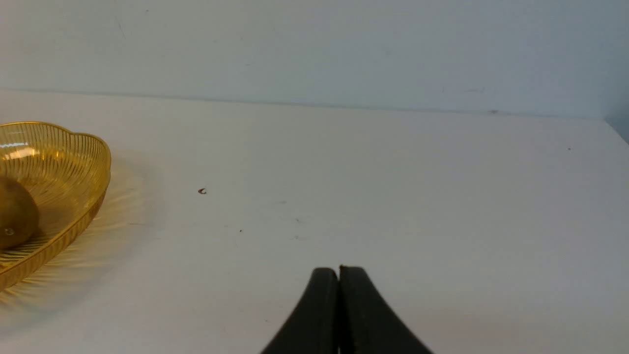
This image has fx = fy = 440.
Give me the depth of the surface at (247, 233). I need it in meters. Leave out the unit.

0.375

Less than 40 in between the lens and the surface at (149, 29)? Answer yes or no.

Yes.

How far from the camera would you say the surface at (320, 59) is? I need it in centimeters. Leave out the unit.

56.1

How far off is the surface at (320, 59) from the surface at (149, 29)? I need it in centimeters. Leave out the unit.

21.1

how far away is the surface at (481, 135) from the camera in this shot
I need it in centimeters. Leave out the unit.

53.5

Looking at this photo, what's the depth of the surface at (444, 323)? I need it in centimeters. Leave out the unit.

30.7

